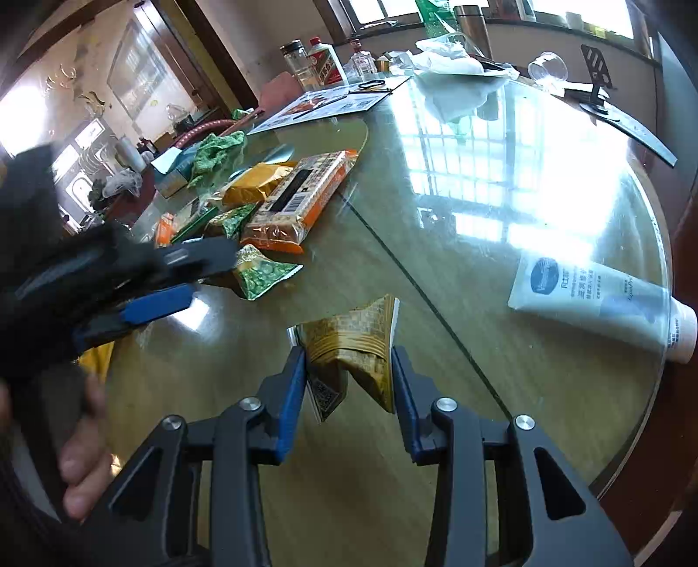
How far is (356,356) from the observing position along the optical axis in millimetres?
99

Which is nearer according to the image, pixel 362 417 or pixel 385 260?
pixel 362 417

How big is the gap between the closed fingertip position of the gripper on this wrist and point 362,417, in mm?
41

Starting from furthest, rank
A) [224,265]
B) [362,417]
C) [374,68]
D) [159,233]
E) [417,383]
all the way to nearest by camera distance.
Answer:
1. [374,68]
2. [159,233]
3. [362,417]
4. [224,265]
5. [417,383]

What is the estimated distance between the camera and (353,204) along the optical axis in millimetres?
246

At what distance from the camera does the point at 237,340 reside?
8.23 inches

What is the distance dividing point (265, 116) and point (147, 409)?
698 mm

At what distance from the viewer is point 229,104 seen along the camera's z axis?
53.09 inches

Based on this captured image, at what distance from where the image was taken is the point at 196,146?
1.620 feet

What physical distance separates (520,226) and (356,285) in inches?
5.24

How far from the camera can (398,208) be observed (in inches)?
8.72

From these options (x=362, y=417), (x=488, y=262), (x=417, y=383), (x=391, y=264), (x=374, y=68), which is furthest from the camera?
(x=374, y=68)

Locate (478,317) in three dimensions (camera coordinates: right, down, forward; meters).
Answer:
(0.079, 0.018, 0.147)

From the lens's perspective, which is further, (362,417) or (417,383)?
(362,417)

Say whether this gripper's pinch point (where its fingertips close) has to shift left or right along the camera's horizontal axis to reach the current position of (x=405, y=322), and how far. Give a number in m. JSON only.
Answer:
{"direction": "right", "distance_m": 0.036}

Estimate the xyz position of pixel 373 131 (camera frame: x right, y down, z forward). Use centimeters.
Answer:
(3.4, -19.7, 29.8)

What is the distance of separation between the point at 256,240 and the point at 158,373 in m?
0.184

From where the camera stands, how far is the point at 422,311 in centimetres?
16.5

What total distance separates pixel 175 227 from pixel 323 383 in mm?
308

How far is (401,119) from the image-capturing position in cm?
29.6

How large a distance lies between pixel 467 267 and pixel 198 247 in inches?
6.26

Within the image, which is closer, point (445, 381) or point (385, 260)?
point (445, 381)

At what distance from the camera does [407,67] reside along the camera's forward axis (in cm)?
48.3

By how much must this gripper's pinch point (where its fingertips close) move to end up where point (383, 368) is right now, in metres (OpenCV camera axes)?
(0.013, -0.006, -0.031)

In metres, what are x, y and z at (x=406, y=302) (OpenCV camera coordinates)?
(0.039, 0.009, 0.173)

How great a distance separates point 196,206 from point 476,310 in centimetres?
33.7

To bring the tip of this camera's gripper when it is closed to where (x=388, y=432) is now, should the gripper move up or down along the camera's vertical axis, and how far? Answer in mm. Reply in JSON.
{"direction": "down", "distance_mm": 43}
